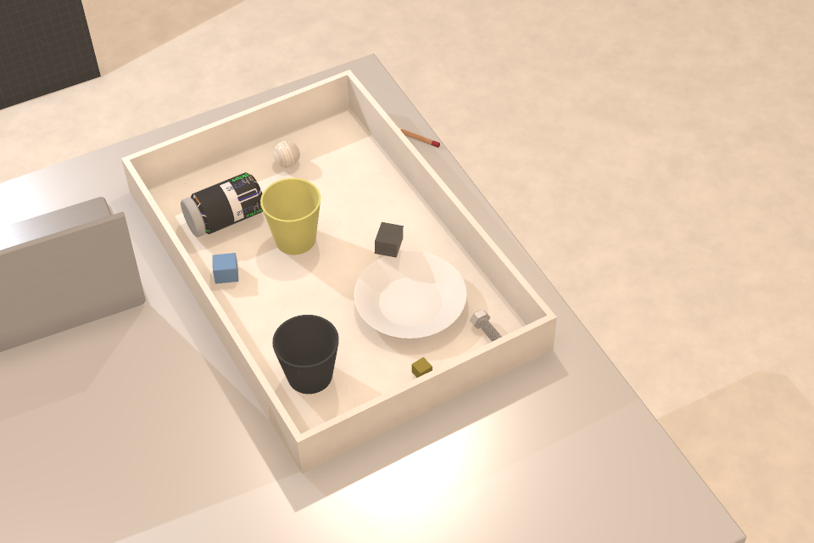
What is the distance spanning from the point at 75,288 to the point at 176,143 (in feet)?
1.077

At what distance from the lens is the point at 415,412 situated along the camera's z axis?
1.773m

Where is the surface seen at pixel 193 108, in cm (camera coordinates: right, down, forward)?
(-52.1, -39.9, 318.9)

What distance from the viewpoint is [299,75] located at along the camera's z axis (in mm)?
3261

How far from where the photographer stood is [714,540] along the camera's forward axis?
1.655m

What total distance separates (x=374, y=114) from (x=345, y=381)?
1.597 ft

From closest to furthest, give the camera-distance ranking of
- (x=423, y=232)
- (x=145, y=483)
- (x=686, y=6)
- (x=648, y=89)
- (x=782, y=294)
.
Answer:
1. (x=145, y=483)
2. (x=423, y=232)
3. (x=782, y=294)
4. (x=648, y=89)
5. (x=686, y=6)

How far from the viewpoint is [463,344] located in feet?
6.099

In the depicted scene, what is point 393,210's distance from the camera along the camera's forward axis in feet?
6.656

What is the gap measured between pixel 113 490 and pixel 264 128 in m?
0.671

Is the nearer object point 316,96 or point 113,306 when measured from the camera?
point 113,306

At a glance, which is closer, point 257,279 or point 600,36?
point 257,279

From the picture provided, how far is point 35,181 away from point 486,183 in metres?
1.205

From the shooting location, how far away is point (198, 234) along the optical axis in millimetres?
1970

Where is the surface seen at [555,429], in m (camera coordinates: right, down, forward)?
(0.201, 0.214, 1.766)

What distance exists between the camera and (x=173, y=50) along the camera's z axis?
10.926ft

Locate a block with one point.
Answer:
[225,268]

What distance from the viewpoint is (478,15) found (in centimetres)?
340.1

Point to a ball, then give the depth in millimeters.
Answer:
[287,153], 2062 millimeters
